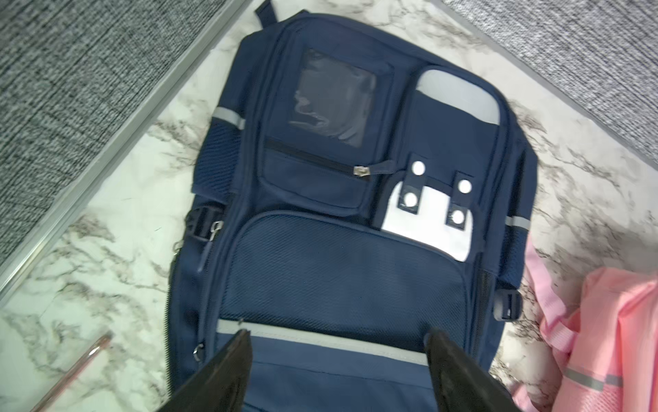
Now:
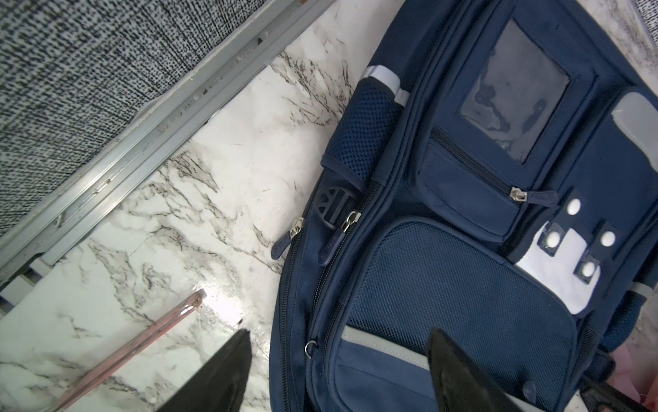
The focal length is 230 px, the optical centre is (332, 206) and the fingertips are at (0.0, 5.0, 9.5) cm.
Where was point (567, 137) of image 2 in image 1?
[391, 116]
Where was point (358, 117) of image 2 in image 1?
[208, 148]
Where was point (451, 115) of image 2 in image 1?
[280, 126]
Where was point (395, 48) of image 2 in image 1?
[225, 91]
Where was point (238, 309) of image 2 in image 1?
[147, 341]
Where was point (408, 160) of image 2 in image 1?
[254, 169]
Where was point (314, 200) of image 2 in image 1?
[186, 222]
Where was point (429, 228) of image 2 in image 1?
[285, 218]
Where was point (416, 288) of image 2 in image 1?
[287, 271]
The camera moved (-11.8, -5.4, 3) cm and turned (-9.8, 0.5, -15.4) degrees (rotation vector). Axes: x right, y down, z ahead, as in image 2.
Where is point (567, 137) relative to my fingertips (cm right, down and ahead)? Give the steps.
Same point in image 1: (391, 116)
Lens distortion: small
Corrected for the turn = (391, 116) rotated by (9.8, -0.5, 15.4) degrees = (423, 89)
Disparity in x = 423 - 567 = -144 px
Pixels from centre = 423 - 332 = 91 px
Depth = (focal length · move right - pixels from centre · move ahead) / disparity = (230 · (-11.8) - 91 · 3) / (-144) = (-2714 - 273) / (-144) = -2987 / (-144) = 20.7 cm
Right of the camera ≈ 21.2 cm
Down from the camera ≈ -5.8 cm
Offset = (right, down, depth) - fingertips = (21.2, -5.8, 20.7) - (0.0, 5.0, 9.5) = (21.2, -10.8, 11.2) cm
If I closed now, would that point be between the fingertips? no
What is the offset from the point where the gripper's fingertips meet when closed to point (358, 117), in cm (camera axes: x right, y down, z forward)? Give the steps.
Same point in image 1: (208, 148)
Lens distortion: small
Corrected for the turn = (208, 148) rotated by (9.8, -0.5, 15.4) degrees = (223, 69)
Disparity in x = 223 - 358 = -135 px
Pixels from centre = 223 - 332 = -109 px
Depth = (focal length · move right - pixels from centre · move ahead) / disparity = (230 · (-11.8) - (-109) · 3) / (-135) = (-2714 - (-327)) / (-135) = -2387 / (-135) = 17.7 cm
Right of the camera ≈ 2.0 cm
Down from the camera ≈ -6.4 cm
Offset = (right, down, depth) - fingertips = (2.0, -6.4, 17.7) - (0.0, 5.0, 9.5) = (2.0, -11.4, 8.2) cm
If I closed now, would that point be between the fingertips? no
